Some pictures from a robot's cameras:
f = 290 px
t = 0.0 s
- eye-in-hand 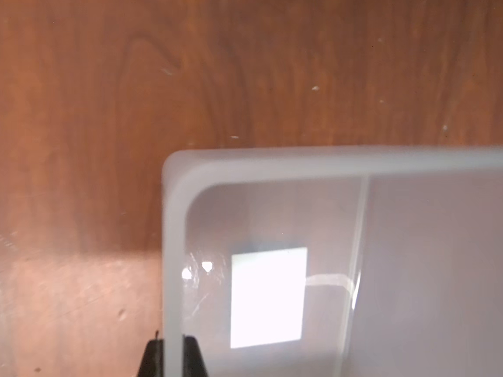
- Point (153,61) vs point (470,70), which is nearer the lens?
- Point (153,61)
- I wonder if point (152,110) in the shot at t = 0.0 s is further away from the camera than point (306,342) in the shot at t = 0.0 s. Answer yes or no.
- No
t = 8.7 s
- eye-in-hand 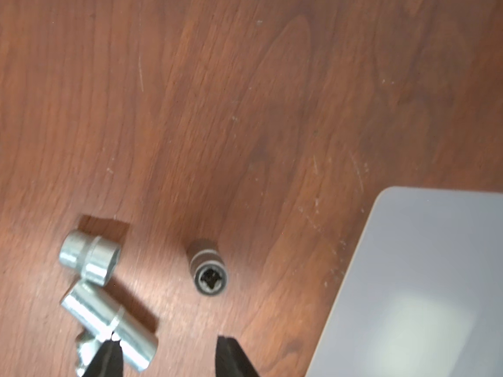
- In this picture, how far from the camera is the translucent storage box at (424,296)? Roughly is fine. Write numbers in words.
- Eighteen centimetres
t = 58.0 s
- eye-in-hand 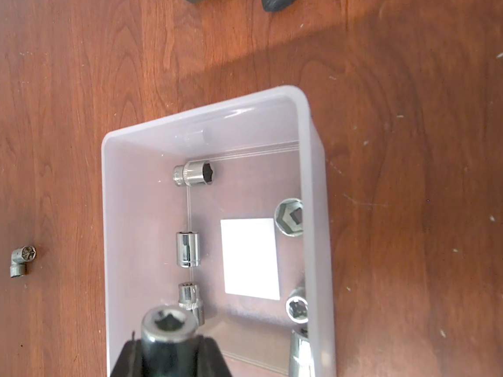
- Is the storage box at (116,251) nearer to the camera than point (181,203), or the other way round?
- The storage box at (116,251)
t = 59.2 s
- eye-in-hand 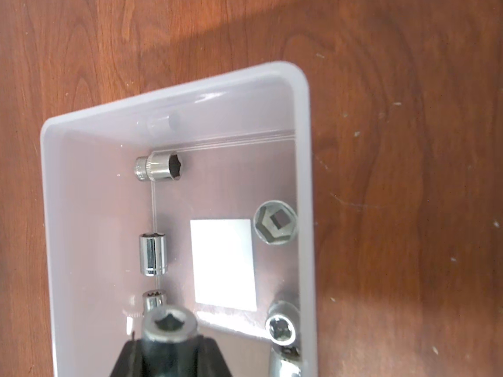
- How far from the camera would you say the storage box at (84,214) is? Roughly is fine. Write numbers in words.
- Thirteen centimetres
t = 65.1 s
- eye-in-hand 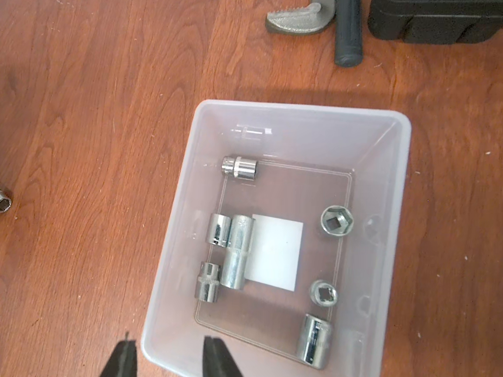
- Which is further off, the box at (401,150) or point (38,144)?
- Point (38,144)
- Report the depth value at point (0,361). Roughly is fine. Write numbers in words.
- Twenty-three centimetres
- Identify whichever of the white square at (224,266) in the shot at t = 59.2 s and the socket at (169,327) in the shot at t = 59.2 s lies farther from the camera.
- The white square
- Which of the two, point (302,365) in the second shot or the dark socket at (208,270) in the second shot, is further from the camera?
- Point (302,365) in the second shot
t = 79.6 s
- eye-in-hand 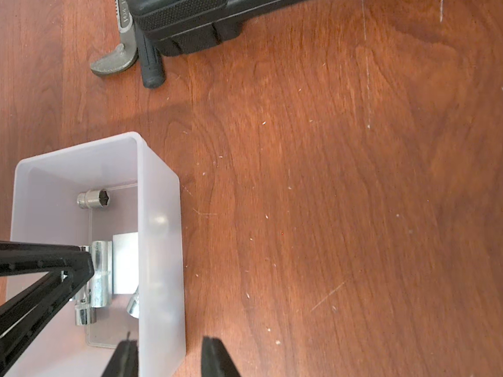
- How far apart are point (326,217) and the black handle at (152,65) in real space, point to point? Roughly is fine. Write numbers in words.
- Eighteen centimetres
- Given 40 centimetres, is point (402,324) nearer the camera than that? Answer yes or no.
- Yes
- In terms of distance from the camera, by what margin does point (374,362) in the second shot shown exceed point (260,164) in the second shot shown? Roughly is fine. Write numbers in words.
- Three centimetres
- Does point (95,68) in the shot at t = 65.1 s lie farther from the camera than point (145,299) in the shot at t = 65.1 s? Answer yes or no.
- Yes
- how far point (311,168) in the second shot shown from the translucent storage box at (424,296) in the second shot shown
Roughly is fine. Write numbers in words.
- Nine centimetres
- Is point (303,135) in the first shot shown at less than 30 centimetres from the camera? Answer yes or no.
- Yes
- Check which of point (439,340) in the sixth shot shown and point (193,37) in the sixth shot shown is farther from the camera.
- Point (193,37) in the sixth shot shown
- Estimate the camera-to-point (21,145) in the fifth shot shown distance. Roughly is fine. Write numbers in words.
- Twenty-eight centimetres
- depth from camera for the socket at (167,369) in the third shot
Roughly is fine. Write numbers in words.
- Seven centimetres
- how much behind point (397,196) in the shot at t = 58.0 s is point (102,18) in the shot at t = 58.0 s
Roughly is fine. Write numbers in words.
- Nine centimetres
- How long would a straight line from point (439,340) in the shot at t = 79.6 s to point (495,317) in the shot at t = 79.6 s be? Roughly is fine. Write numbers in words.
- Three centimetres
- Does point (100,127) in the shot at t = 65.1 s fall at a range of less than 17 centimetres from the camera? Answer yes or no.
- No
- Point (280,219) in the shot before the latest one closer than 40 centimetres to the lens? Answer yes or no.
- Yes
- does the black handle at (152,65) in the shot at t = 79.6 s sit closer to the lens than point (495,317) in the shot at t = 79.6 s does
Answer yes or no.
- No
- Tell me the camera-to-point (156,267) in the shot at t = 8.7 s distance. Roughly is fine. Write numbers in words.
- Thirteen centimetres
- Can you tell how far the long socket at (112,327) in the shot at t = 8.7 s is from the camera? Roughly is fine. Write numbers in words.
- Twelve centimetres
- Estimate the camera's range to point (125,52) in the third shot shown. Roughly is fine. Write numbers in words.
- Twenty-four centimetres
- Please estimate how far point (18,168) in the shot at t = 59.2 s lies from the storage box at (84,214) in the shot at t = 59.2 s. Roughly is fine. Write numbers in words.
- Sixteen centimetres
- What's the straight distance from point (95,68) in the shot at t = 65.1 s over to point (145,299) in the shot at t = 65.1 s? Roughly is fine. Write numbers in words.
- Twenty-four centimetres
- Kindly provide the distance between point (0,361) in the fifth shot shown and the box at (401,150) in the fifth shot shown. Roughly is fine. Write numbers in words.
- Thirty-five centimetres
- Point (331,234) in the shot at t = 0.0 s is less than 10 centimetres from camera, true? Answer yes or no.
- No
